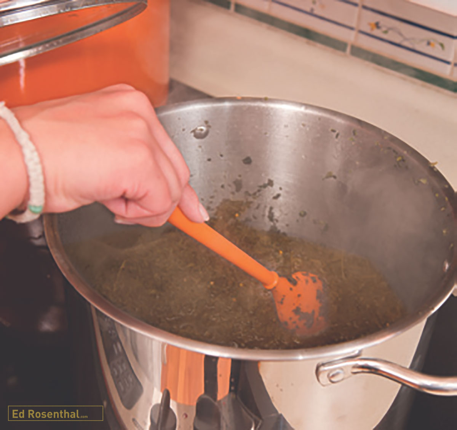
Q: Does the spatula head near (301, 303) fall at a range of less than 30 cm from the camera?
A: no
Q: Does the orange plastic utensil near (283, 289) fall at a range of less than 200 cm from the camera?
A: yes
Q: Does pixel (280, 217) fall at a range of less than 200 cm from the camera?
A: yes
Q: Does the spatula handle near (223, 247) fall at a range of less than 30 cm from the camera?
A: no
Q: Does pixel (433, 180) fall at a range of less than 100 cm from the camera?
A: yes
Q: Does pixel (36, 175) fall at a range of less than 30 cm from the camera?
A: no
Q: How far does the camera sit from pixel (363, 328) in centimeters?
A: 71.6 cm
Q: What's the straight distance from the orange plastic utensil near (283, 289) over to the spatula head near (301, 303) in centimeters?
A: 1.9 cm
